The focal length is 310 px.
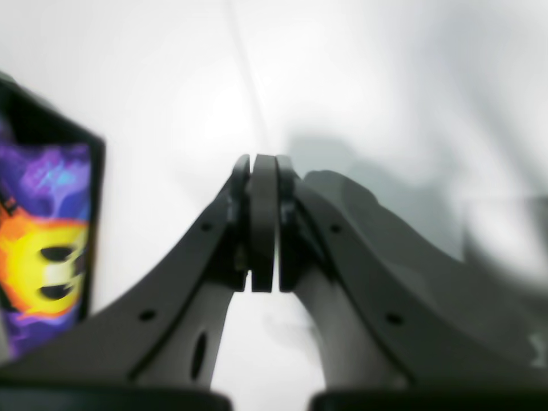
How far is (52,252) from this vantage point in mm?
253

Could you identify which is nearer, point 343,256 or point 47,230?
point 343,256

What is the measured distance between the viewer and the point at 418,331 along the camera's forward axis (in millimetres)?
56

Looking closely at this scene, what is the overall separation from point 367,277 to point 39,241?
27.5cm

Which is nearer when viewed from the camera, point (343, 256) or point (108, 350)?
point (108, 350)

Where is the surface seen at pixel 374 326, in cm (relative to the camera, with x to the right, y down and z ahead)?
(1.8, 2.2, 5.7)

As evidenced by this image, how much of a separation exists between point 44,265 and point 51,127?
114mm

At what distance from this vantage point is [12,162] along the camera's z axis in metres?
0.23

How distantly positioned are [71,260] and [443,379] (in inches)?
11.65

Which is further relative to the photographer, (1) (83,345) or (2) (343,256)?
(2) (343,256)

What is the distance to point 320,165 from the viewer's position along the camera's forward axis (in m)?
0.17

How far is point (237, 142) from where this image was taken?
194 mm

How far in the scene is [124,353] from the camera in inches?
1.99

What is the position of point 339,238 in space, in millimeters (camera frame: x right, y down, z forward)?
(17, 8, 80)

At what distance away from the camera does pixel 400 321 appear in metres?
0.06

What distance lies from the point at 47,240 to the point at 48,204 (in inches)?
1.22

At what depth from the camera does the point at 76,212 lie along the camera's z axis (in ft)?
0.83
